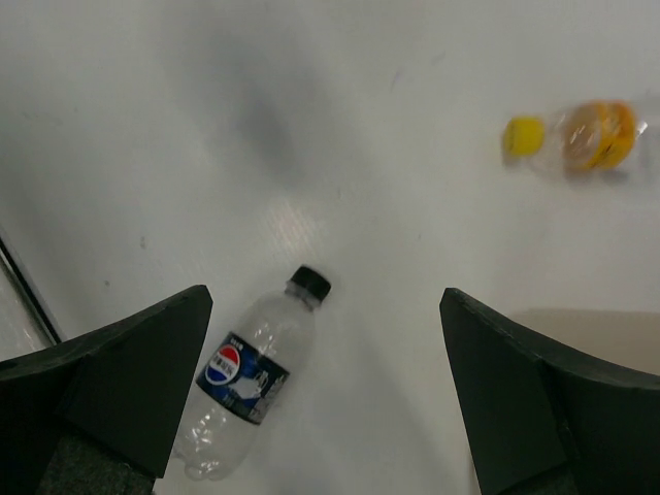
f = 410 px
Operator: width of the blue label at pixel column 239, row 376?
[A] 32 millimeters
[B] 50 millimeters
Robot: B
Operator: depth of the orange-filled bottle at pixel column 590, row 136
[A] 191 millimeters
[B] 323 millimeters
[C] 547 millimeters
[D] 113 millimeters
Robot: B
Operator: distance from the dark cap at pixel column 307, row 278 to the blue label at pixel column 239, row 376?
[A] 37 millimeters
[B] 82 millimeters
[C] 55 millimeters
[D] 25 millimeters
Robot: B
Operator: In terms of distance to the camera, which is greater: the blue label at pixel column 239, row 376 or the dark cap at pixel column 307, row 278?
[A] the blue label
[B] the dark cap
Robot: B
